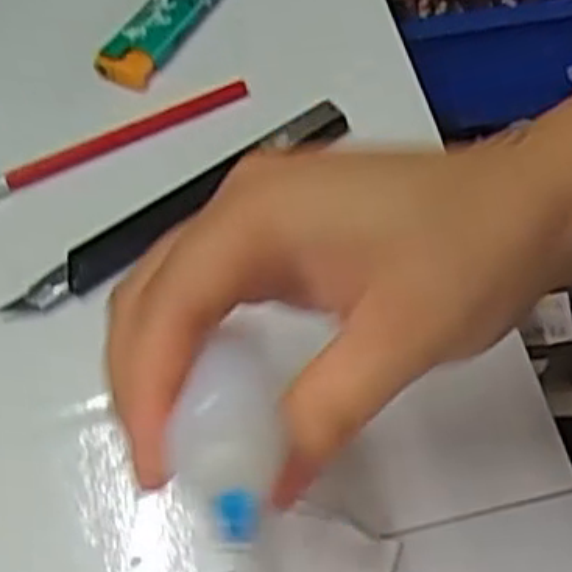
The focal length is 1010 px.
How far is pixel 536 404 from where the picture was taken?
12.56 inches

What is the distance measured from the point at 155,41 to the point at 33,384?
0.16m

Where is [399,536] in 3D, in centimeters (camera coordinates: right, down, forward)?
(3.5, 7.6, 30.3)

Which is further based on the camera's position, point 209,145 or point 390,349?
point 209,145

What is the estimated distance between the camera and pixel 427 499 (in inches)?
12.08

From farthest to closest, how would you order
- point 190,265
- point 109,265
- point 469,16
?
point 469,16 > point 109,265 > point 190,265

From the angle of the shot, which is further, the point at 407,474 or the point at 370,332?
the point at 407,474

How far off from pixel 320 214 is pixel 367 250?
0.51 inches

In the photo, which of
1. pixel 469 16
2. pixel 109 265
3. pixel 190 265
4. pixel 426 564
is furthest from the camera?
pixel 469 16

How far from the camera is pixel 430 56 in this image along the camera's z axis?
85.1 cm

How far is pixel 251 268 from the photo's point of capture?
8.63 inches

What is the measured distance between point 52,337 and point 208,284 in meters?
0.16

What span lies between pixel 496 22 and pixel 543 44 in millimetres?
48

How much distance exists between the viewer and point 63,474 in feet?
1.09

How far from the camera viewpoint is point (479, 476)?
0.31 m

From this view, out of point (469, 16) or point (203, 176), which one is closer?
point (203, 176)

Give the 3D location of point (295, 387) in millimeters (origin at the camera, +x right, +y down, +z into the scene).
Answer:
(2, 22, 221)

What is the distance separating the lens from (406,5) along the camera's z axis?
39.54 inches

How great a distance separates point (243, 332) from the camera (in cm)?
24.3

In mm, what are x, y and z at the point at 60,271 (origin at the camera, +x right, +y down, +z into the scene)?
(-80, -5, 362)

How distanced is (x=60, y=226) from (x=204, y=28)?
11.4 cm

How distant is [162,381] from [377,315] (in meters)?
0.05

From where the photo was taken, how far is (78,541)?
316mm
